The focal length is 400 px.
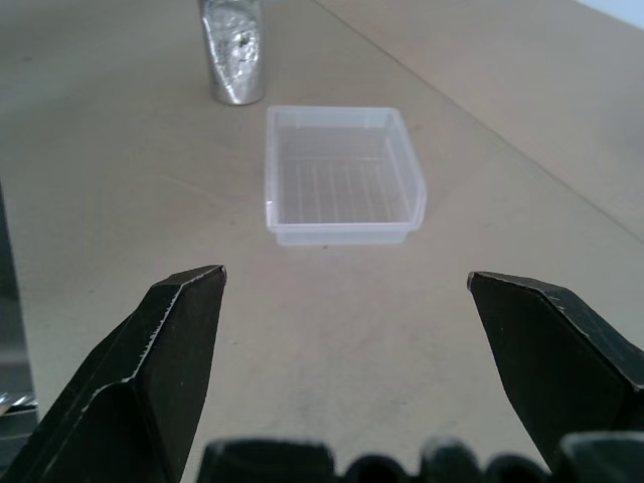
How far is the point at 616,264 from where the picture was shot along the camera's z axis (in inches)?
11.16

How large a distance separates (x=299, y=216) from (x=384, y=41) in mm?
307

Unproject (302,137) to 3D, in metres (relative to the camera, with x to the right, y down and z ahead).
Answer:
(-0.012, -0.081, 0.313)

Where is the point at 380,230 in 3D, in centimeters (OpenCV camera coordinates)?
(4.2, -0.6, 26.3)

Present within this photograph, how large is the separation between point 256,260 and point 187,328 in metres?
0.19

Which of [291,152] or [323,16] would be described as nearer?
[291,152]

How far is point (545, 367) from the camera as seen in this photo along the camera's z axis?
74mm

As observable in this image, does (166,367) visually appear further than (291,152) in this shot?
No

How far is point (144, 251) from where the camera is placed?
0.26 metres

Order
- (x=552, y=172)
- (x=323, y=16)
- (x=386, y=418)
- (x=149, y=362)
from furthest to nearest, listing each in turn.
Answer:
1. (x=323, y=16)
2. (x=552, y=172)
3. (x=386, y=418)
4. (x=149, y=362)

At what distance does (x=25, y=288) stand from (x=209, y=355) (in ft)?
0.69

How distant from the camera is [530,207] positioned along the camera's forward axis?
1.030 feet

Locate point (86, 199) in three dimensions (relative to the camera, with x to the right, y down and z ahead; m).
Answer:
(-0.165, -0.029, 0.282)

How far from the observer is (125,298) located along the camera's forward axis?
0.779 ft

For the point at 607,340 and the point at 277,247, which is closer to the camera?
the point at 607,340

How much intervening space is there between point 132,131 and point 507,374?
337mm

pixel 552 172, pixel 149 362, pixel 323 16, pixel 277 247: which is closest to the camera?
pixel 149 362

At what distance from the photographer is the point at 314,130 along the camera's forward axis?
0.31 metres

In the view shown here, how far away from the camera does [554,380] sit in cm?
7.2

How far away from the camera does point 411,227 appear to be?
0.26 m

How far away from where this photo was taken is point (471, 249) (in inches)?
11.14

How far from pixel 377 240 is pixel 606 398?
8.54 inches

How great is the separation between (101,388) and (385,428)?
0.576 feet
